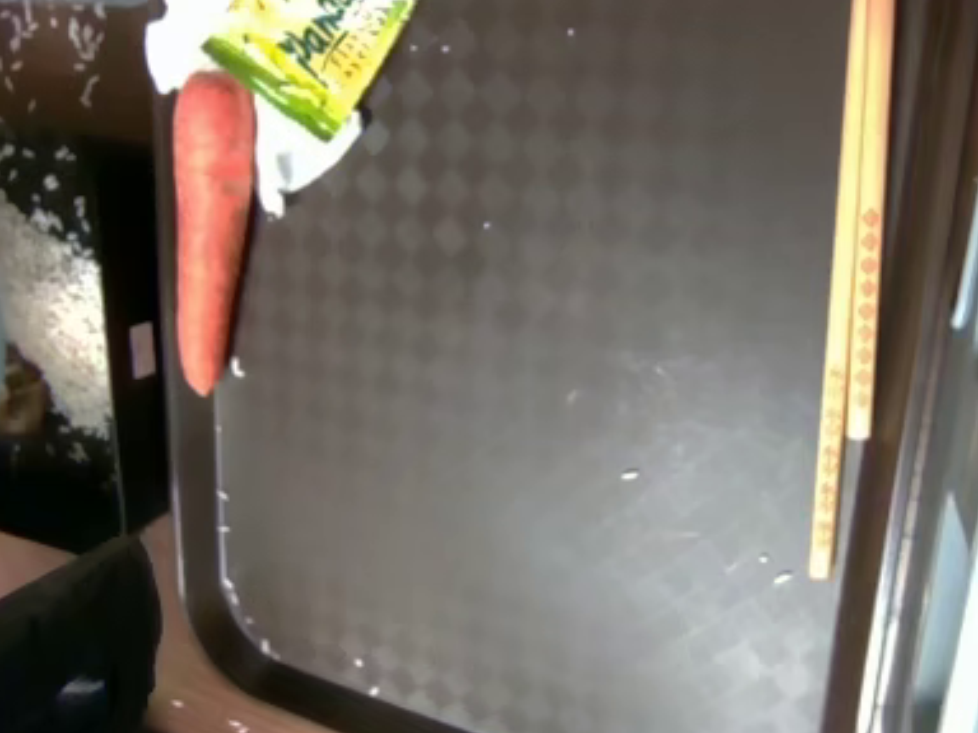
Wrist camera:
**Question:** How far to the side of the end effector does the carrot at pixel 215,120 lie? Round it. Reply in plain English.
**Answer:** Relative to the jaws, the side-to-side position of the carrot at pixel 215,120 is 6 inches to the left.

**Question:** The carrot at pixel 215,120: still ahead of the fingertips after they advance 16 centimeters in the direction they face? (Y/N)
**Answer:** Y.

